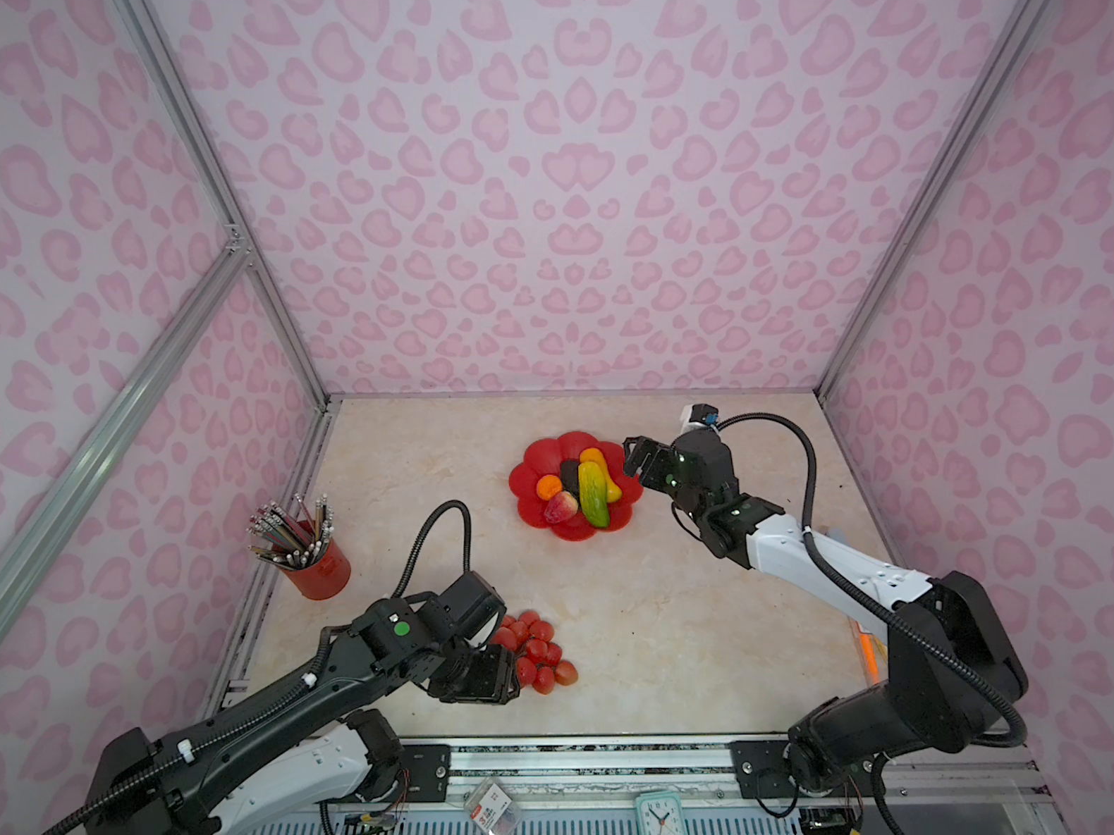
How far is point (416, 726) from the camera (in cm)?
80.2
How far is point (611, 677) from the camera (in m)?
0.835
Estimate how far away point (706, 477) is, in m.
0.661
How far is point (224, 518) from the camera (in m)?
0.927
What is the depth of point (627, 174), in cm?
90.4
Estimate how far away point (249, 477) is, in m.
1.004
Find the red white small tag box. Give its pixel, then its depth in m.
(491, 798), 0.707 m
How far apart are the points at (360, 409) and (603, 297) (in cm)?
60.5
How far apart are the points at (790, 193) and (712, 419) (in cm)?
47.3
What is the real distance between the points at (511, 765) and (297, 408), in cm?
85.8
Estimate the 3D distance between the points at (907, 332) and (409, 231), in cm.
95.6
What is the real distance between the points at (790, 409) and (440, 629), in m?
0.969
